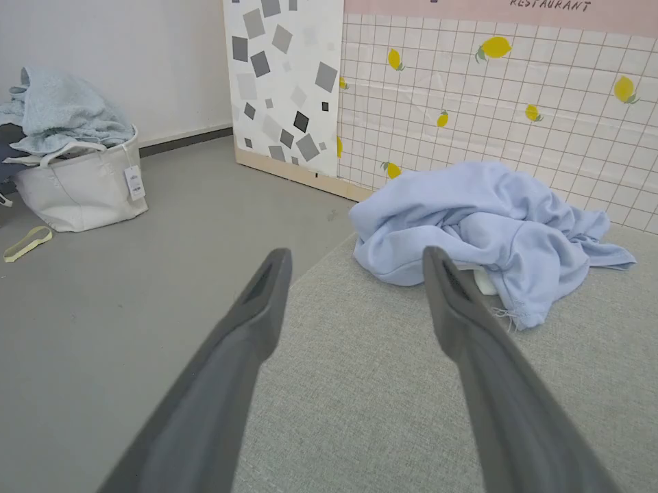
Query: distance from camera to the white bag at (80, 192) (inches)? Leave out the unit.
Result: 38.6
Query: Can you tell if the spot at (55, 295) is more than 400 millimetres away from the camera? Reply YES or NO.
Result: YES
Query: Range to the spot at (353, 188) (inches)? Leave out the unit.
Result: 47.4
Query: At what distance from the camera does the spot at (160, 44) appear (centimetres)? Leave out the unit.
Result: 140.7
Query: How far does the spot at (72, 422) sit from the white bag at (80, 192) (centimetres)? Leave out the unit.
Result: 68.5
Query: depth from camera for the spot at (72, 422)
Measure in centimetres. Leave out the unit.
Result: 55.4
